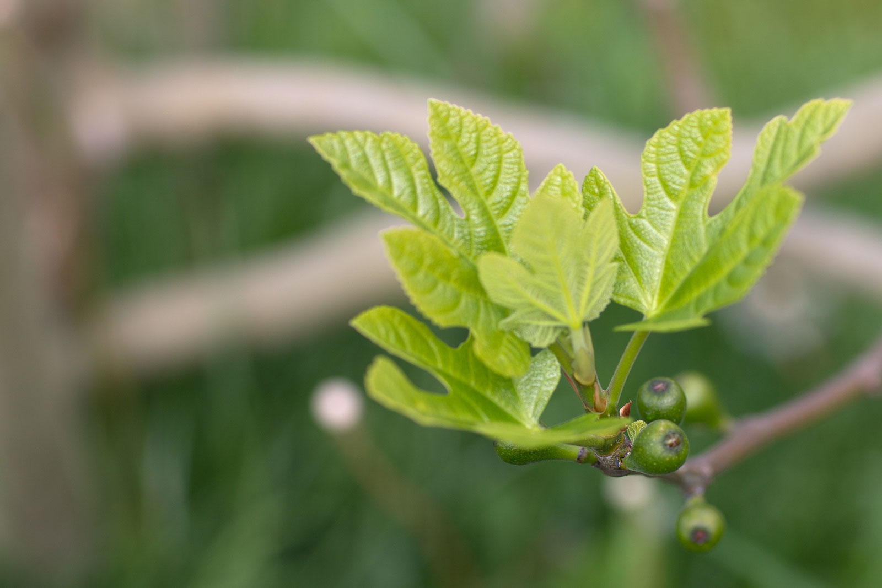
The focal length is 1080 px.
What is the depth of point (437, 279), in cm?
26.3
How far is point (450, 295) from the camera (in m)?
0.265
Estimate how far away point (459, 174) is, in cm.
26.8
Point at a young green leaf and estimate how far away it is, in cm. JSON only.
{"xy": [468, 386], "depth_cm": 26.6}
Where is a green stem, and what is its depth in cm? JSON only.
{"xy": [624, 371], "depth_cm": 26.5}
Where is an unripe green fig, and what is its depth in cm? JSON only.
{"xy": [540, 453], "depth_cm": 26.1}
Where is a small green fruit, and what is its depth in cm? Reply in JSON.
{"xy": [658, 449], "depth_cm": 25.0}
